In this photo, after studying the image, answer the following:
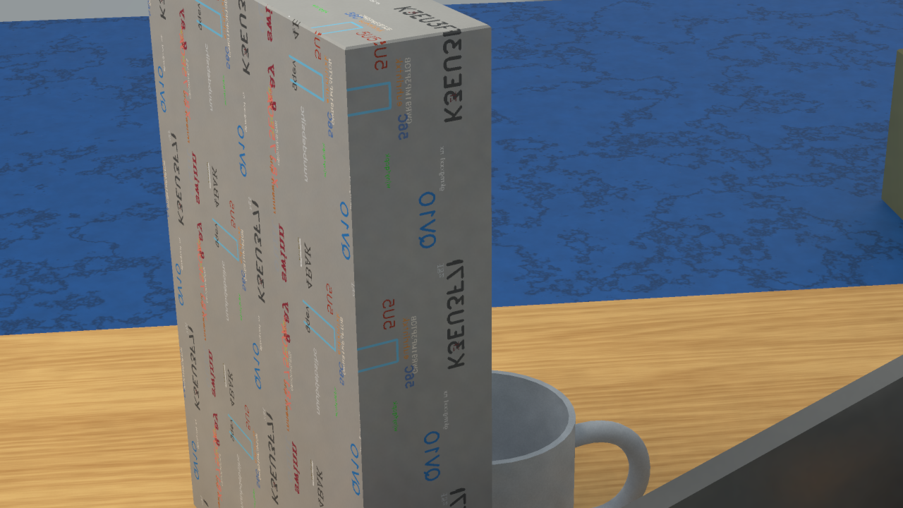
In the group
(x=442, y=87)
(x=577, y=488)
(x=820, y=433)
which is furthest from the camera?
(x=577, y=488)

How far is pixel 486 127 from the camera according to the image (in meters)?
0.530

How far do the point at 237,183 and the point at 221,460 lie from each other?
159 millimetres

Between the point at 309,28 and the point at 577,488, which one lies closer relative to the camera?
the point at 309,28

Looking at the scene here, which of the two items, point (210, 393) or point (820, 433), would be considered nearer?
point (820, 433)

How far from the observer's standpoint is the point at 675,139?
367.7cm

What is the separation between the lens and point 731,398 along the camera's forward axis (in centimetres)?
86.2

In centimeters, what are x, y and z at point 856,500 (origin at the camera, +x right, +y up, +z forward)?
(16.5, -10.1, 62.9)

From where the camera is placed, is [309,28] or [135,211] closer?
[309,28]

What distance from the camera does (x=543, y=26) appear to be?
4638 mm

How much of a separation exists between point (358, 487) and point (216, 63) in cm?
17.6

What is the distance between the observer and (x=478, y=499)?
587mm

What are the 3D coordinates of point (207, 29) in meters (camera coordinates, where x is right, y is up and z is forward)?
(-0.096, 0.088, 0.606)

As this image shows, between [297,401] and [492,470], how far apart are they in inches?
3.85

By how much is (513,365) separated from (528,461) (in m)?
0.250

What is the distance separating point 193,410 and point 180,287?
6.3 cm

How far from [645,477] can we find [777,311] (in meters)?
0.290

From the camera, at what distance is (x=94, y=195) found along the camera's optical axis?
133.18 inches

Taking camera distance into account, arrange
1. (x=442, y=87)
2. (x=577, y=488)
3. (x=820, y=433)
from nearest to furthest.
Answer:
1. (x=442, y=87)
2. (x=820, y=433)
3. (x=577, y=488)

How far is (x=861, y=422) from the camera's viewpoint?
61.2 centimetres

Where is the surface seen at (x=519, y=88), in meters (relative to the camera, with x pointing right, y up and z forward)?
(0.180, 0.437, 4.065)

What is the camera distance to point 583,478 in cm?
78.8

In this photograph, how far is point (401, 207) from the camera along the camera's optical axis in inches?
20.63
